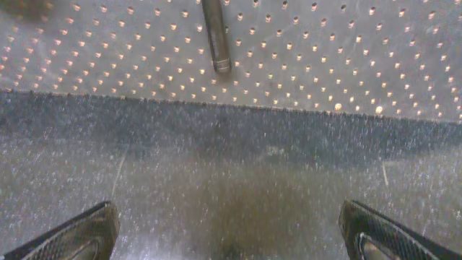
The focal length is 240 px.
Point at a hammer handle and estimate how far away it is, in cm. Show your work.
Pixel: (215, 36)
Edges: (208, 37), (226, 34)
Size in the image = sqrt((226 - 208)^2 + (37 - 34)^2) = 18 px
Physical size: about 1.8 cm
Depth = focal length * physical size / size in the image = 240 * 1.8 / 18 = 24.0 cm
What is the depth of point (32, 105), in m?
0.305
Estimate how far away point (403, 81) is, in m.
0.254
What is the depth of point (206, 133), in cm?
28.8
